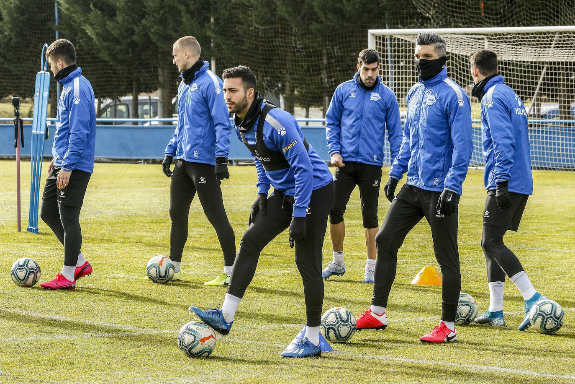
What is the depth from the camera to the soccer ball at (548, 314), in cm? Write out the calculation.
Edge pixels: (529, 316), (564, 316)
Physical size across the line of sight ≈ 25.7 cm
Apparent size = 564 - 529 = 35 px
Focal length ≈ 1540 px
Depth = focal length * physical size / apparent size = 1540 * 25.7 / 35 = 1130.8 cm
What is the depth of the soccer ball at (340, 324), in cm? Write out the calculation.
Edge pixels: (319, 327), (356, 327)
Physical size across the line of sight ≈ 25.4 cm
Apparent size = 356 - 319 = 37 px
Depth = focal length * physical size / apparent size = 1540 * 25.4 / 37 = 1057.2 cm
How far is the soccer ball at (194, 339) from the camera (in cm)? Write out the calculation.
Edge pixels: (177, 339), (216, 339)
Physical size across the line of sight ≈ 25.0 cm
Apparent size = 216 - 177 = 39 px
Depth = focal length * physical size / apparent size = 1540 * 25.0 / 39 = 987.2 cm
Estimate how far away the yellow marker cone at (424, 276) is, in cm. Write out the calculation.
Edge pixels: (410, 282), (441, 282)
Physical size across the line of sight ≈ 30.8 cm
Apparent size = 441 - 410 = 31 px
Depth = focal length * physical size / apparent size = 1540 * 30.8 / 31 = 1530.1 cm
